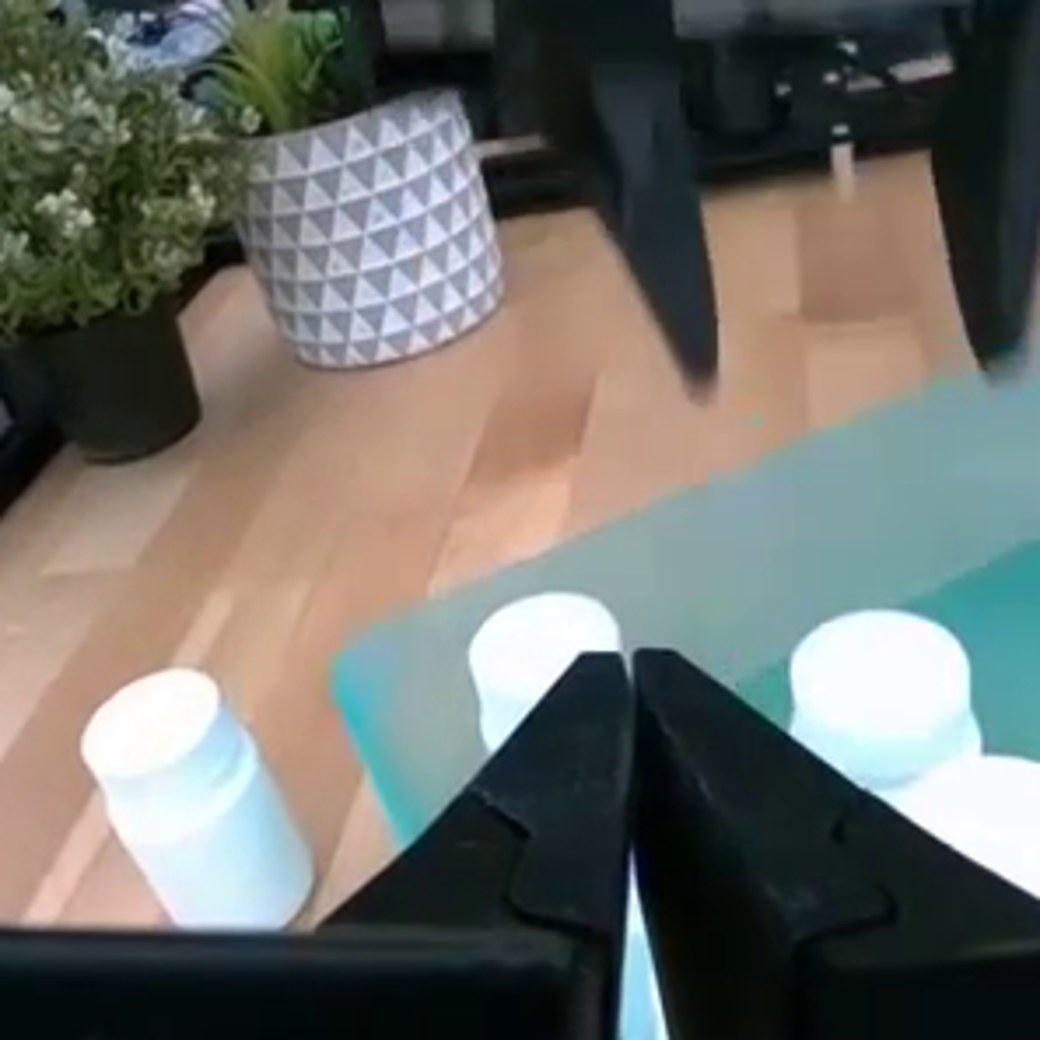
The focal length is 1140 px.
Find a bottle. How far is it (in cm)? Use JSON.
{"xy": [190, 793], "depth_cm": 27.3}
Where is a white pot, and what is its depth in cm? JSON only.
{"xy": [369, 239], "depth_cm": 54.2}
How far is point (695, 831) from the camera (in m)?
0.08
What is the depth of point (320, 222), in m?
0.54
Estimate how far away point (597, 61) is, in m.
0.20
